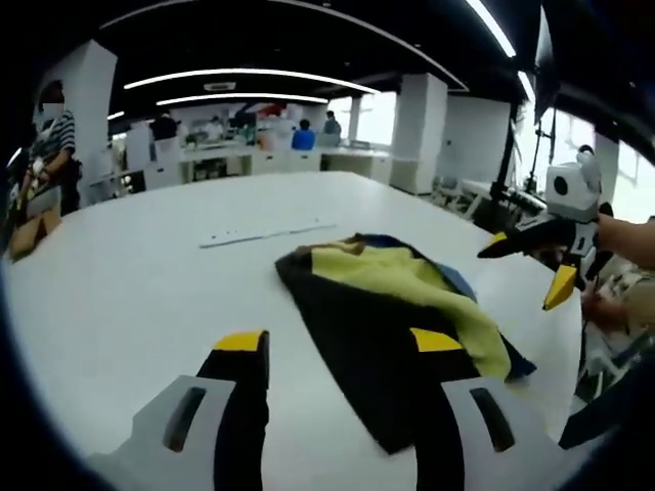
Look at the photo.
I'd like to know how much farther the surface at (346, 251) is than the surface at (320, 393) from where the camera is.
21.0 cm
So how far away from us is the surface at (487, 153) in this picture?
333.3 cm
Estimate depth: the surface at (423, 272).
26.3 cm
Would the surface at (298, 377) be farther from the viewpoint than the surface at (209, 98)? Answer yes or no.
no
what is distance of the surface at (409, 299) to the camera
19.8 cm
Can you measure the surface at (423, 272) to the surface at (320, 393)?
18.9 cm
